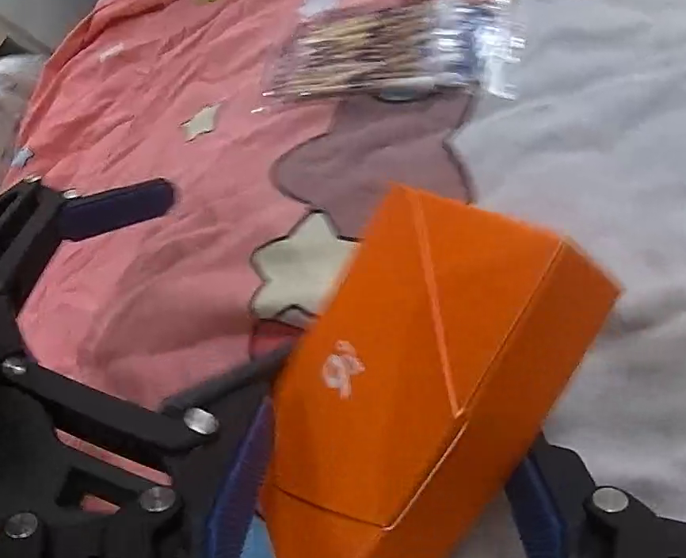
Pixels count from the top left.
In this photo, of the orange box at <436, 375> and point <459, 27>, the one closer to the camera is the orange box at <436, 375>.
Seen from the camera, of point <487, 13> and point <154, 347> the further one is point <154, 347>.
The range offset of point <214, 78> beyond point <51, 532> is 21.2 cm.
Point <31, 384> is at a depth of 11.9 cm.
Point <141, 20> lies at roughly 42.5 cm from the camera.
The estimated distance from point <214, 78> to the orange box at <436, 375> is 25.9 cm.
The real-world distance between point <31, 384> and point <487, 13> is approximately 21.6 cm.
